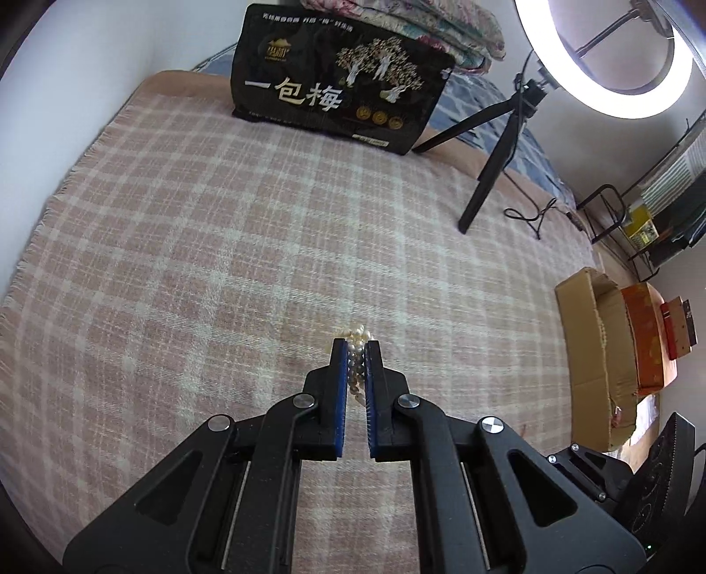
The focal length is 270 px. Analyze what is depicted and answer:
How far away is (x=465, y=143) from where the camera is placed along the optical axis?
44.7 centimetres

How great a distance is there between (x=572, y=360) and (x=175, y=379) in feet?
1.396

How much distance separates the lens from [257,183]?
0.752ft

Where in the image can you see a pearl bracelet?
[356, 362]

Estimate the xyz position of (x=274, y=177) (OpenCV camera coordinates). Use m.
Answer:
(-0.075, -0.096, 0.239)

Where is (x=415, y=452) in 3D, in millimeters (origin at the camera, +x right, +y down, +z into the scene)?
(18, 49, 64)

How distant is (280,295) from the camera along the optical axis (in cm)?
19.3

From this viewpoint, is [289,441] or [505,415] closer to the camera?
[289,441]

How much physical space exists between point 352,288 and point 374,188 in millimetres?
122

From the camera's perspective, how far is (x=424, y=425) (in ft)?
0.228

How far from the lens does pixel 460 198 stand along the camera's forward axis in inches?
12.70

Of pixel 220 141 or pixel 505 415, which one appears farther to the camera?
pixel 220 141

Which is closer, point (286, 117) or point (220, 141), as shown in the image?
point (220, 141)

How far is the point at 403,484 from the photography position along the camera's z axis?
157 millimetres

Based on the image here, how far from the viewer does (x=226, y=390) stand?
15.1cm

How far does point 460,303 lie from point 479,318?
0.026m

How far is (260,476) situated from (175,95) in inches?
16.45

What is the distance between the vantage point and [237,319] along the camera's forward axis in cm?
17.5
